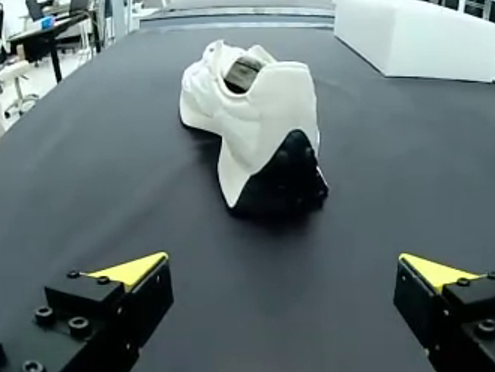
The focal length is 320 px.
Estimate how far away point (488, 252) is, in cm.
21.9
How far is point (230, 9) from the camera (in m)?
1.371
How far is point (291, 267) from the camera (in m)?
0.215
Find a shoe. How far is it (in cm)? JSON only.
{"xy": [249, 126], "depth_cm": 23.4}
